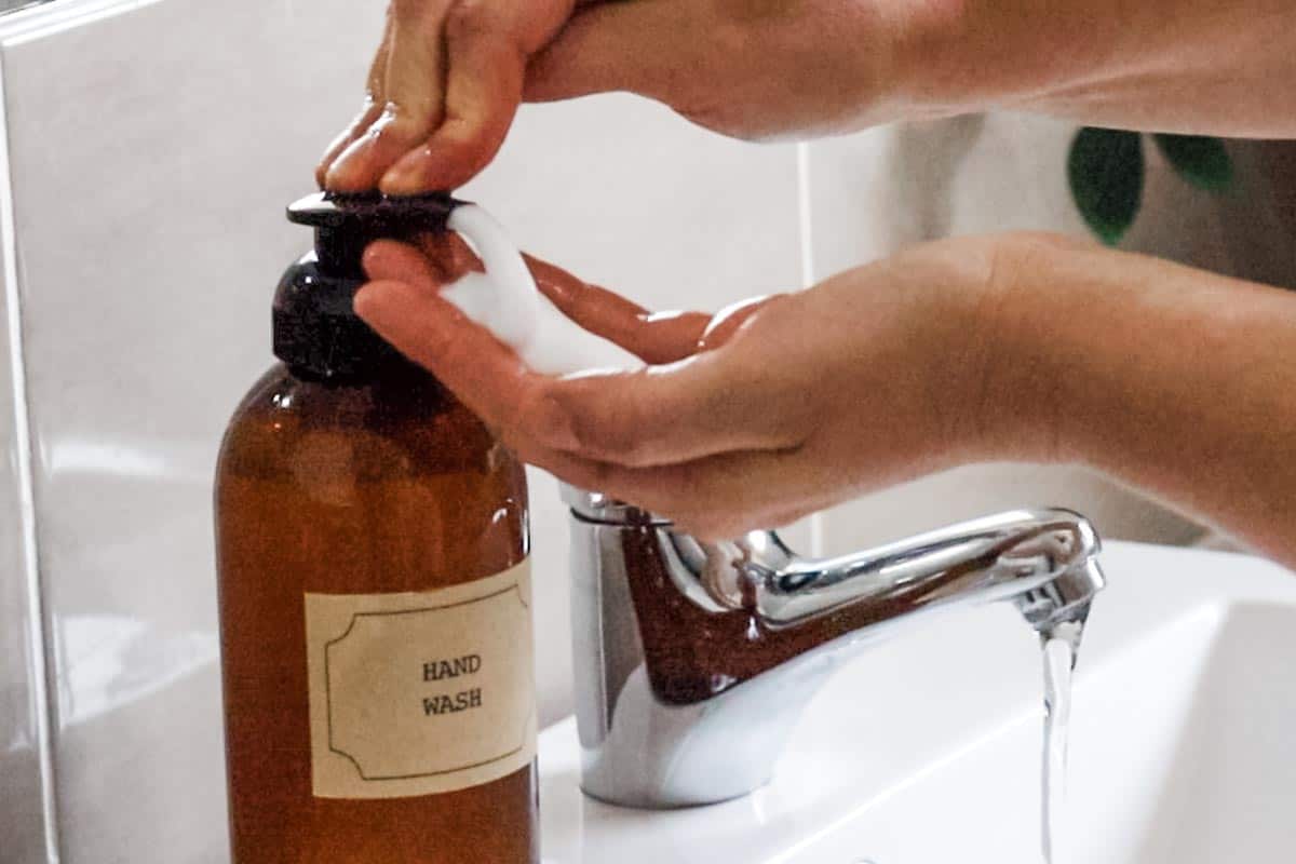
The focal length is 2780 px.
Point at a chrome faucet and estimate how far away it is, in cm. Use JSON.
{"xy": [766, 632], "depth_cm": 79.6}
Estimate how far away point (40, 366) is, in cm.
68.8
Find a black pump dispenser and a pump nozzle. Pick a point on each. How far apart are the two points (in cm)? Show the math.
Black pump dispenser: at (339, 278), depth ≈ 63.0 cm
Pump nozzle: at (365, 223), depth ≈ 63.1 cm
Offset across the image ≈ 1.4 cm
Depth offset = 63.1 - 63.0 = 0.1 cm
Total distance = sqrt(offset across the image^2 + depth offset^2) = sqrt(1.4^2 + 0.1^2) = 1.4 cm
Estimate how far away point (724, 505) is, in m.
0.622
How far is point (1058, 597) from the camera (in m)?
0.795
